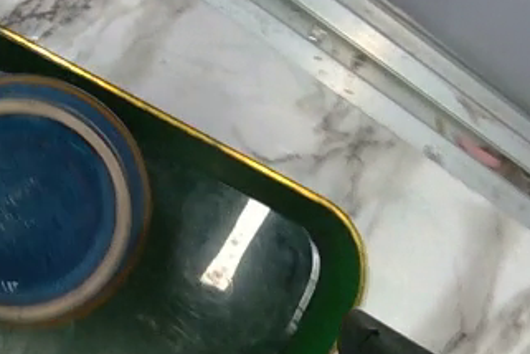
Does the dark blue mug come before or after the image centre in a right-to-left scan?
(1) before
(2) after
2
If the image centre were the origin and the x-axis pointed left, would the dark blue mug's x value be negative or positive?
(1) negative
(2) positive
2
